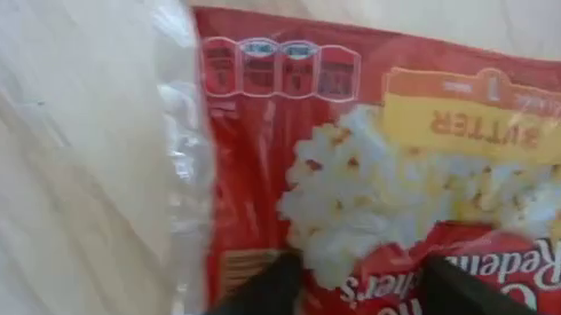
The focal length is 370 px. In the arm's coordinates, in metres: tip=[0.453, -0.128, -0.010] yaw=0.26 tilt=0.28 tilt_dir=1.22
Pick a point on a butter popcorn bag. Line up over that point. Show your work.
Butter popcorn bag: pixel (412, 147)
Going straight down, the gripper lands at: (353, 271)
Error right in the picture ~ 0.017 m
Error up in the picture ~ 0.036 m
Picture right, in the arm's axes = (cos(yaw), sin(yaw)) = (cos(0.26), sin(0.26)) = (0.966, 0.257)
Picture up, in the arm's axes = (-sin(yaw), cos(yaw)) = (-0.257, 0.966)
Move = error right * picture right + error up * picture up = 0.017 * (0.966, 0.257) + 0.036 * (-0.257, 0.966) = (0.007, 0.039) m
Target = tip + move = (0.453, -0.128) + (0.007, 0.039) = (0.460, -0.089) m
Length of the move = sqrt(0.007**2 + 0.039**2) = 0.040 m
Already lined up (within 0.02 m)? 0.040 >= 0.02, so no
